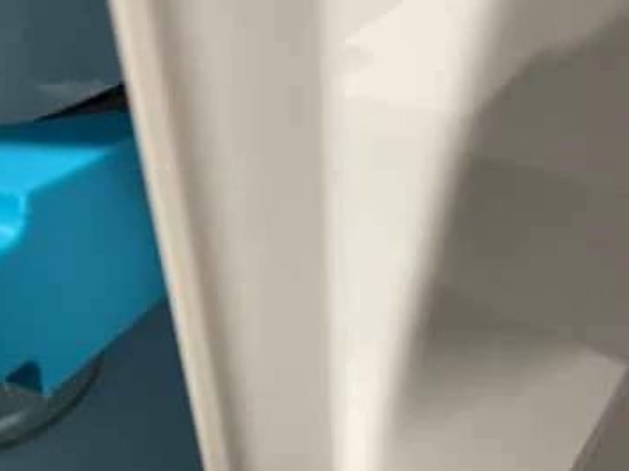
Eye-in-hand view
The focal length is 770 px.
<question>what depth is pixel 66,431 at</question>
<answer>Roughly 27.7cm</answer>
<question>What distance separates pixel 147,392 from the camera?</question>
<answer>Roughly 28.6cm</answer>
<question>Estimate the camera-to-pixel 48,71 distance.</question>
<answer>Roughly 28.4cm</answer>
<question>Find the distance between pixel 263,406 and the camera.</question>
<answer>Roughly 8.2cm</answer>
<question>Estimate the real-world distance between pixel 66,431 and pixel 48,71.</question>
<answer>Roughly 13.5cm</answer>
